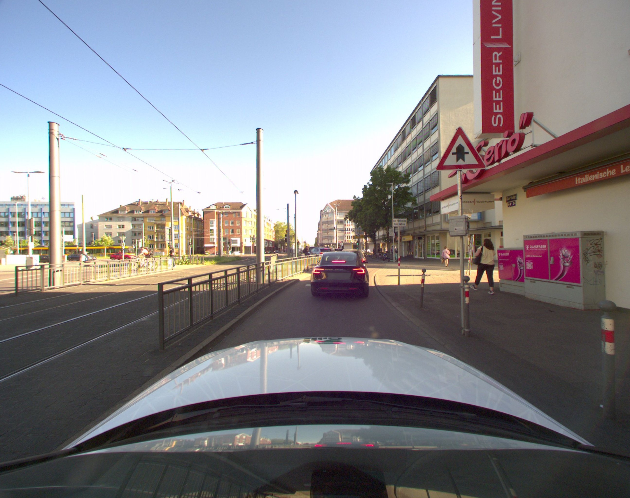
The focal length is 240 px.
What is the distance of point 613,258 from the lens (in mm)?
5025

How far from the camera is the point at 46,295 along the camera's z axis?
7801mm

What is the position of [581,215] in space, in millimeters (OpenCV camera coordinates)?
(6253, -755, 5636)

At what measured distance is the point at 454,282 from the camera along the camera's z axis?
961 centimetres

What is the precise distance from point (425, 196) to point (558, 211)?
24.5 metres

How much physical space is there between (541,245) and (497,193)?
2981 millimetres

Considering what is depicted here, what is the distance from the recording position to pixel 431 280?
1053 centimetres

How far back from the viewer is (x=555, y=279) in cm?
571

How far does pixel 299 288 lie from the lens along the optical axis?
29.5 ft

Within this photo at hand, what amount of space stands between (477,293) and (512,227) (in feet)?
8.00

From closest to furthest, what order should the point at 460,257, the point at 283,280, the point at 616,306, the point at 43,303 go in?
the point at 460,257
the point at 616,306
the point at 43,303
the point at 283,280

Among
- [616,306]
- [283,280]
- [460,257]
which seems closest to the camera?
[460,257]

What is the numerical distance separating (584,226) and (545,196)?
128 centimetres

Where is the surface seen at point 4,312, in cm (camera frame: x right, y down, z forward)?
(-777, 157, 582)

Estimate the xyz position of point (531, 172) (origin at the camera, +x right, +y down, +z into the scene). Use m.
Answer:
(5.46, -1.91, 6.06)

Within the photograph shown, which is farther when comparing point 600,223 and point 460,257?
point 600,223

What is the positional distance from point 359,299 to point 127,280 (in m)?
11.9

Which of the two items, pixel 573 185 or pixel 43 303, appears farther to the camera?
pixel 43 303

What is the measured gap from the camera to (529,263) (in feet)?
21.1

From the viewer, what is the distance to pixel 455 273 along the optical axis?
13.6 meters

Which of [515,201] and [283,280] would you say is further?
[283,280]

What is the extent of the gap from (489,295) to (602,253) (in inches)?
98.2

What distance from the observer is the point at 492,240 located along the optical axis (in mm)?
7478
